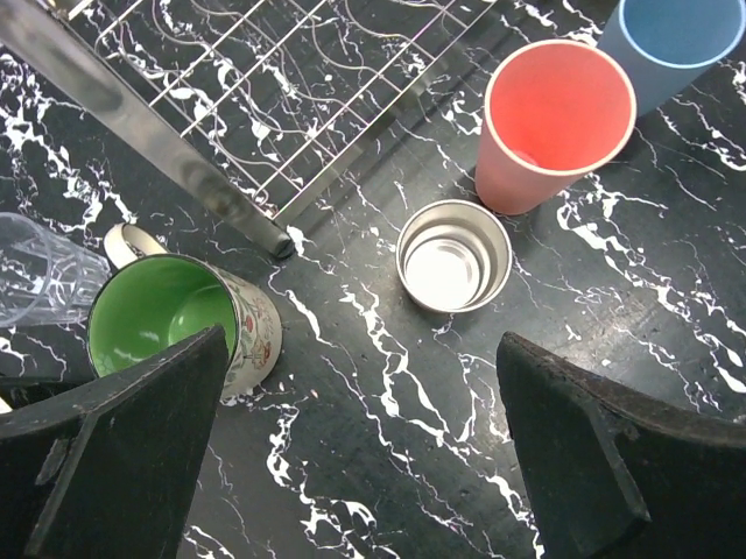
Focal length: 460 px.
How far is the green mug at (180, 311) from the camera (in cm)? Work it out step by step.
Real size ≈ 13.6 cm
Endpoints: (97, 297), (282, 330)
Size in the image = √((282 - 97)² + (330 - 297)²) = 188 px
Distance from the camera = focal length · real size / size in the image = 460 · 13.6 / 188 = 33.3 cm
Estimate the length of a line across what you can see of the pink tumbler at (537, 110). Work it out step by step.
Real size ≈ 8.5 cm
Endpoints: (505, 59), (579, 178)
Size in the image = √((579 - 505)² + (178 - 59)²) = 140 px
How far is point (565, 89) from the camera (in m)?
0.299
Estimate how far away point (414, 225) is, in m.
0.328
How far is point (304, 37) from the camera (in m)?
0.430
